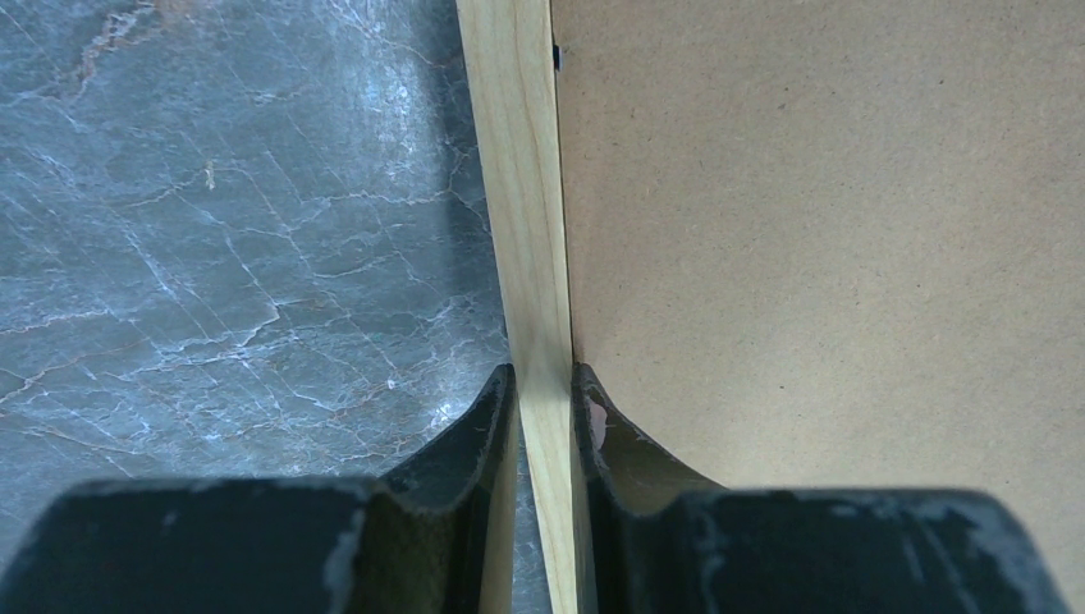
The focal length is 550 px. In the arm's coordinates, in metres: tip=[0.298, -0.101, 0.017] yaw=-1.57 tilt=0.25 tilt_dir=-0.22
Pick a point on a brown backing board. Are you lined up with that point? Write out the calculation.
Brown backing board: at (823, 150)
Where the gripper would land: (544, 377)
Gap right in the picture ≈ 0.063 m
Gap up in the picture ≈ 0.059 m
Picture right, in the arm's axes = (cos(yaw), sin(yaw)) = (cos(-1.57), sin(-1.57)) = (0.001, -1.000)
Picture up, in the arm's axes = (-sin(yaw), cos(yaw)) = (1.000, 0.001)
Move = gap right * picture right + gap up * picture up = 0.063 * (0.001, -1.000) + 0.059 * (1.000, 0.001) = (0.059, -0.063) m
Goal = tip + move = (0.298, -0.101) + (0.059, -0.063) = (0.357, -0.164) m
Length of the move = sqrt(0.059^2 + (-0.063)^2) = 0.086 m
Lined up (within 0.02 m)? 0.086 >= 0.02, so no
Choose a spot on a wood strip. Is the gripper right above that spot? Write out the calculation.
Wood strip: at (503, 24)
Where the gripper would land: (544, 377)
Gap right in the picture ≈ -0.007 m
Gap up in the picture ≈ 0.086 m
Picture right, in the arm's axes = (cos(yaw), sin(yaw)) = (cos(-1.57), sin(-1.57)) = (0.001, -1.000)
Picture up, in the arm's axes = (-sin(yaw), cos(yaw)) = (1.000, 0.001)
Move = gap right * picture right + gap up * picture up = -0.007 * (0.001, -1.000) + 0.086 * (1.000, 0.001) = (0.086, 0.007) m
Goal = tip + move = (0.298, -0.101) + (0.086, 0.007) = (0.384, -0.094) m
Length of the move = sqrt(0.086^2 + 0.007^2) = 0.086 m
Lined up (within 0.02 m)? 0.086 >= 0.02, so no
